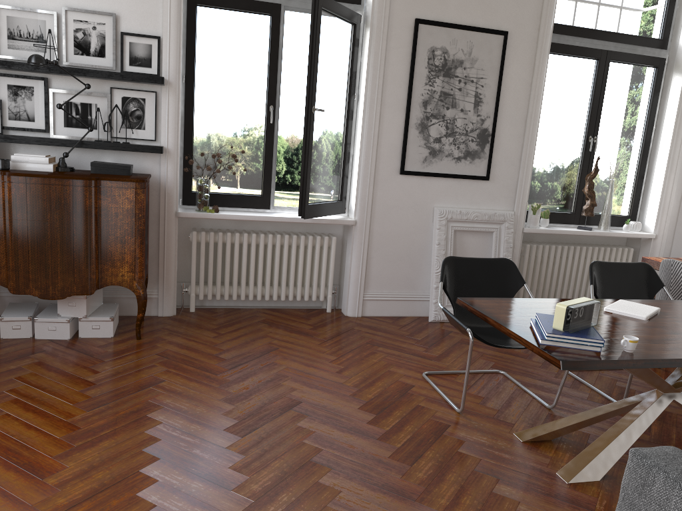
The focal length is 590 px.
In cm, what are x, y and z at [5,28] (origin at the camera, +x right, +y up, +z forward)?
(-244, 175, 429)

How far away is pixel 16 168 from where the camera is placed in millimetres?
4137

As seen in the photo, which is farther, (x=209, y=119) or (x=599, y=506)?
(x=209, y=119)

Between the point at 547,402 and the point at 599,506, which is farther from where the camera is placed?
the point at 547,402

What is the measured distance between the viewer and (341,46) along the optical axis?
16.4 feet

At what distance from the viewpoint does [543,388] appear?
4.15 m

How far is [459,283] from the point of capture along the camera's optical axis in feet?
13.2

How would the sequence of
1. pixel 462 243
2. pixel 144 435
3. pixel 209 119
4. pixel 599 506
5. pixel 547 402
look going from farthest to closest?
pixel 462 243 → pixel 209 119 → pixel 547 402 → pixel 144 435 → pixel 599 506

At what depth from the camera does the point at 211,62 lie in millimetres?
4985

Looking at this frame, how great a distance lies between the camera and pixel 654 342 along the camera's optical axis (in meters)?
2.85

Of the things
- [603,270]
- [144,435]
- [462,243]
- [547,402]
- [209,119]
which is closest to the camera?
[144,435]

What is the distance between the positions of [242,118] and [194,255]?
127 centimetres

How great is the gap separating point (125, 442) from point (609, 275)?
11.4ft

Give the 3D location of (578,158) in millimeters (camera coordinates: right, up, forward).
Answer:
(2437, 1134, 6060)

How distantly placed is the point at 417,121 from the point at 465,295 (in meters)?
1.92

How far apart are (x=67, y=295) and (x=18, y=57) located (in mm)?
1812

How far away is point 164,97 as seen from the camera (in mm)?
4666

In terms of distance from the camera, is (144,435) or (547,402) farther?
(547,402)

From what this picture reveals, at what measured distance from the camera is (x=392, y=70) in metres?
5.10

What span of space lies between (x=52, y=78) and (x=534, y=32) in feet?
13.4

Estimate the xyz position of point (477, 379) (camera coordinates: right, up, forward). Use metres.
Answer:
(0.98, -0.79, 4.21)

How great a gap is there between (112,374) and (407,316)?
282cm

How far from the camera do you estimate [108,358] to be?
13.2ft
